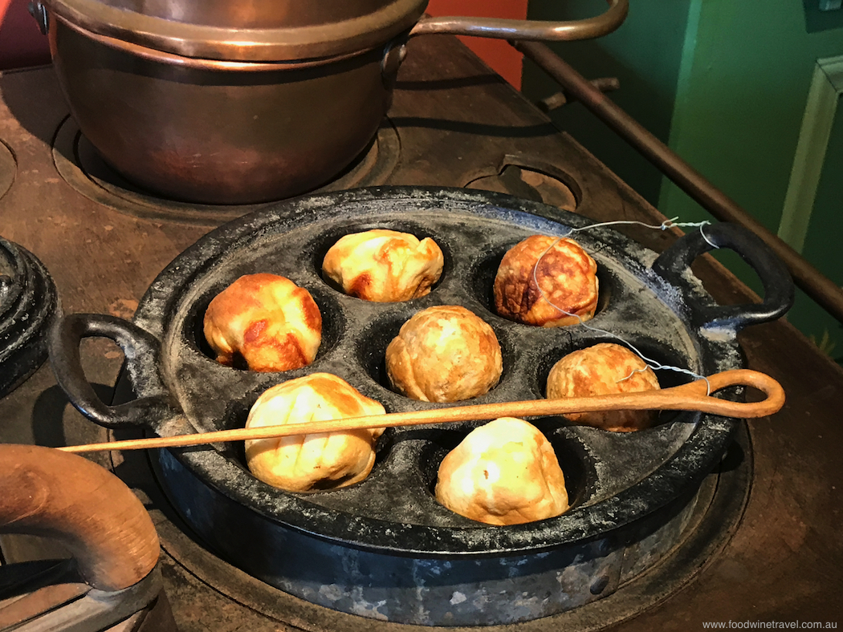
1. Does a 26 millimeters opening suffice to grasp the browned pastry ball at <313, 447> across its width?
no
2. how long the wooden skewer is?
264 millimeters
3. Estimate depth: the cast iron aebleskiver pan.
446 millimeters
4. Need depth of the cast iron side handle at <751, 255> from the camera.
513 millimeters
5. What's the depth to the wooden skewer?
454 millimeters
